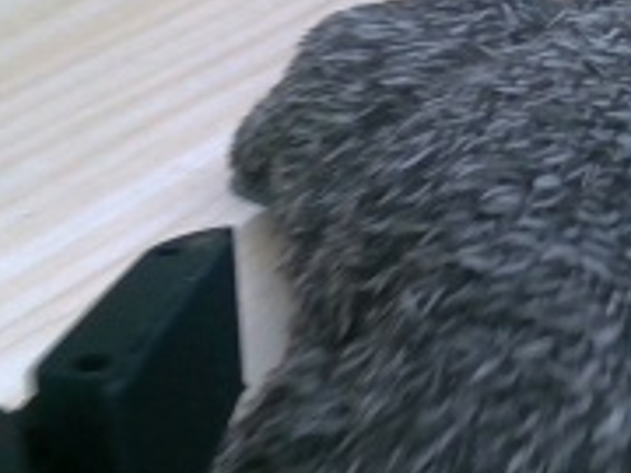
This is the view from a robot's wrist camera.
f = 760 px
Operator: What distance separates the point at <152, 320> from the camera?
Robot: roughly 78 mm
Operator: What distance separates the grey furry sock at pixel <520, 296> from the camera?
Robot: roughly 82 mm
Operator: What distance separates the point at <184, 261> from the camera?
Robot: roughly 92 mm
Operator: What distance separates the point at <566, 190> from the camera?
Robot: roughly 88 mm
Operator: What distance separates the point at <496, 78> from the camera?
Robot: roughly 105 mm
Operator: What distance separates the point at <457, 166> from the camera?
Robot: roughly 94 mm
